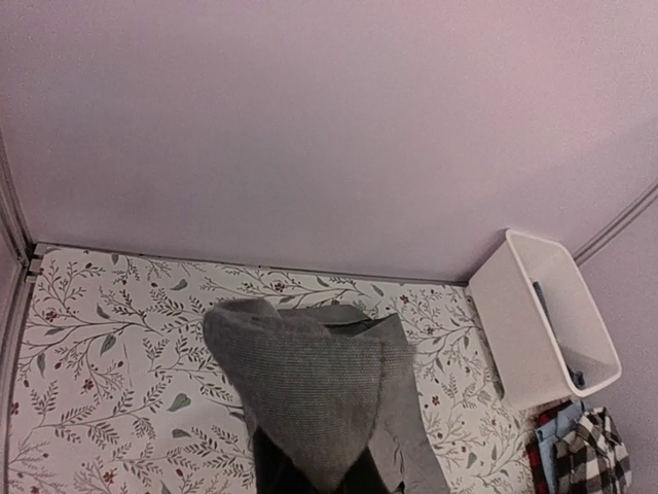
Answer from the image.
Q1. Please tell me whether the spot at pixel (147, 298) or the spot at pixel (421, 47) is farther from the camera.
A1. Depth comparison of the spot at pixel (147, 298) and the spot at pixel (421, 47): the farther is the spot at pixel (147, 298).

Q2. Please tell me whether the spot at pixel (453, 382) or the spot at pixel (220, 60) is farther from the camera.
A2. Depth comparison of the spot at pixel (453, 382) and the spot at pixel (220, 60): the farther is the spot at pixel (453, 382).

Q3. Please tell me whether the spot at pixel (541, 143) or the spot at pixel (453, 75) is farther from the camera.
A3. Depth comparison of the spot at pixel (541, 143) and the spot at pixel (453, 75): the farther is the spot at pixel (541, 143).

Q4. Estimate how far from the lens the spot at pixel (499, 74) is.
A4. The distance from the camera to the spot at pixel (499, 74) is 34.1 cm.

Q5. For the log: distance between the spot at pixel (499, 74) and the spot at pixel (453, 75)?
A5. The segment joining the spot at pixel (499, 74) and the spot at pixel (453, 75) has a length of 6.1 cm.

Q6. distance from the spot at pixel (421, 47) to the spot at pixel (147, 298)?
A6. Taking depth into account, the spot at pixel (421, 47) and the spot at pixel (147, 298) are 45.4 cm apart.

